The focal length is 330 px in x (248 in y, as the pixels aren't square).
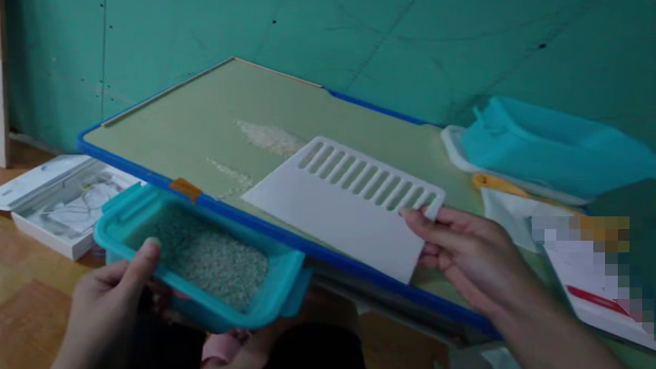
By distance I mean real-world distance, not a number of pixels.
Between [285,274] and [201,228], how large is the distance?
130mm

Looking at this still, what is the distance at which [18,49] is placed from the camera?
2.306ft

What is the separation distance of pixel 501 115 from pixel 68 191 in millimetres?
1108

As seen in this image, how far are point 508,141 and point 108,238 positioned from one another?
54.2 cm

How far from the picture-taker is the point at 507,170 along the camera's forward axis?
1.892ft

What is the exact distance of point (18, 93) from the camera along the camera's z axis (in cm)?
85.8

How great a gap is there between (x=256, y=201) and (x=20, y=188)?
981mm

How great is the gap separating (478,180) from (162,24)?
69.0 centimetres

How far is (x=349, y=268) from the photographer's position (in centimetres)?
37.8

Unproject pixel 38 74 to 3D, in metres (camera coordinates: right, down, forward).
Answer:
(-0.889, -0.435, 0.763)

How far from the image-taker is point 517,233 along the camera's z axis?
0.51 meters

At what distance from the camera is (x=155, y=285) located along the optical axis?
0.970 ft

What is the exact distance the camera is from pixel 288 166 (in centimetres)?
34.6

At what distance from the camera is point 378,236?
1.208 ft

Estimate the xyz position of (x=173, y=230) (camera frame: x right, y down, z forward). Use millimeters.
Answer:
(-184, 77, 389)

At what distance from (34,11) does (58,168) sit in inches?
25.78

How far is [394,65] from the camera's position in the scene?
2.019 ft

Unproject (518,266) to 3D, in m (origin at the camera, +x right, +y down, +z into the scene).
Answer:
(0.132, 0.075, 0.332)
